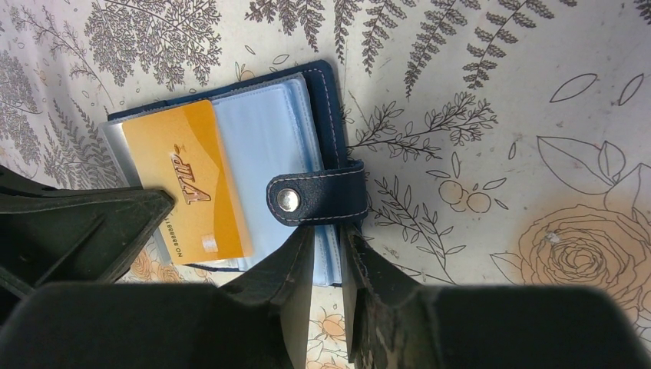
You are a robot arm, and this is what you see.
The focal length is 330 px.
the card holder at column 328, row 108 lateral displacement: 1 millimetre to the right
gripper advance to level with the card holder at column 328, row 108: 31 millimetres
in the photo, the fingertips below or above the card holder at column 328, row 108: below
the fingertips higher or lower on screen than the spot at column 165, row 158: lower
